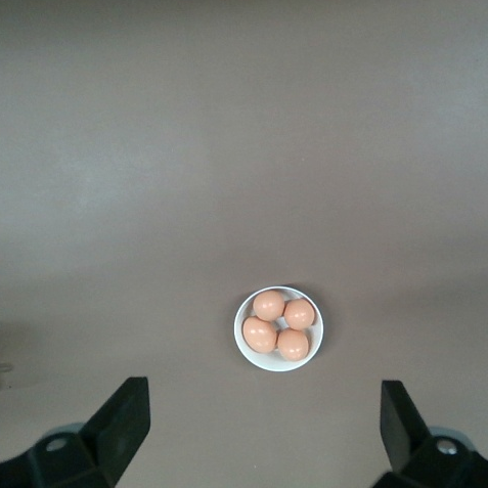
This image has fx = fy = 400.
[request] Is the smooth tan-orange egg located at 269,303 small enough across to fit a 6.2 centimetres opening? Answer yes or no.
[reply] Yes.
